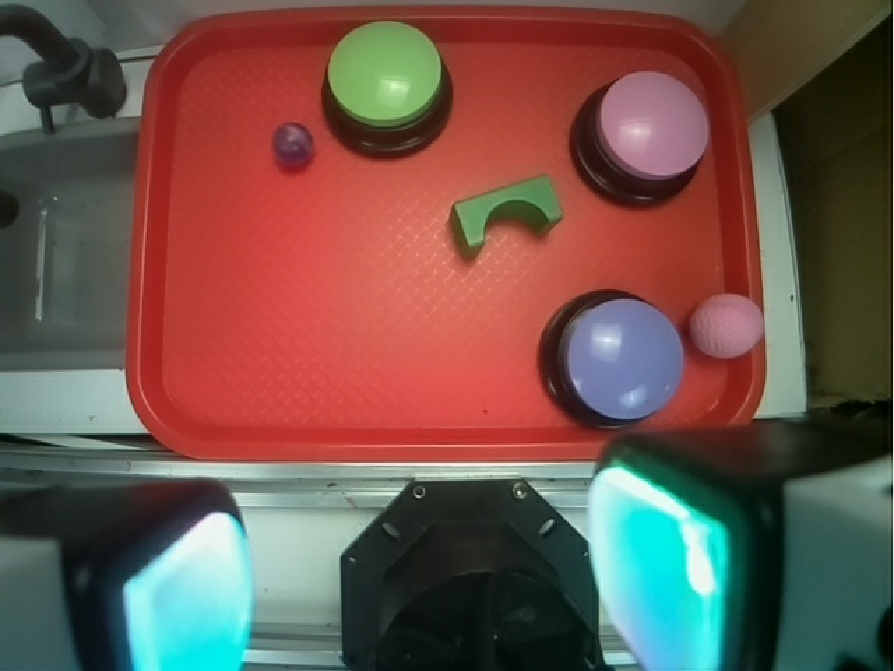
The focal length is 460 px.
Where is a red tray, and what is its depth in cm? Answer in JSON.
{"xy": [351, 379], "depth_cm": 30.2}
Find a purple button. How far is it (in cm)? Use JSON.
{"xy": [625, 358], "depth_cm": 26.5}
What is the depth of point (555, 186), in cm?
31.2
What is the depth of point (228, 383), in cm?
30.0
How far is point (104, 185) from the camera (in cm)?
30.9
